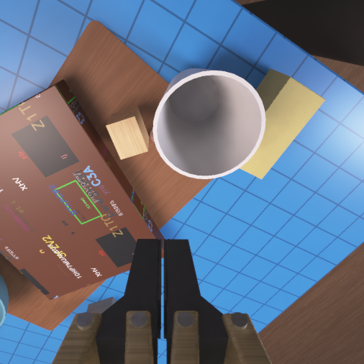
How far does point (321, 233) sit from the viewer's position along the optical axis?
0.418m

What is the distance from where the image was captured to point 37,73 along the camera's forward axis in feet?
0.919

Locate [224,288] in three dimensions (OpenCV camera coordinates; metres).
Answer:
(0.067, 0.174, 0.464)

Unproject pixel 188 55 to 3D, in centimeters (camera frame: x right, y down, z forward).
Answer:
(0.6, -12.8, 28.4)

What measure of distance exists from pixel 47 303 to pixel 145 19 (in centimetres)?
44.3

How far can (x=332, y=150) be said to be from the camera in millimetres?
352

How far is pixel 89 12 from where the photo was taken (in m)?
0.258

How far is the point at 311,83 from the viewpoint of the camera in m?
0.309

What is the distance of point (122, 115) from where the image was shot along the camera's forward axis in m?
0.284

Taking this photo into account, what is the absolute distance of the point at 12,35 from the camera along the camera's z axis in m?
0.261

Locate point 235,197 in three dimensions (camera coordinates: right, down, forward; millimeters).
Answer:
(70, 20, 376)

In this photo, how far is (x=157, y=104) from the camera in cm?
30.4

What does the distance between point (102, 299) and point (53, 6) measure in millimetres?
412

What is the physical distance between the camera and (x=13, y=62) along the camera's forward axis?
0.273 metres

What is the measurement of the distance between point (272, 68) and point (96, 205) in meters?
0.247
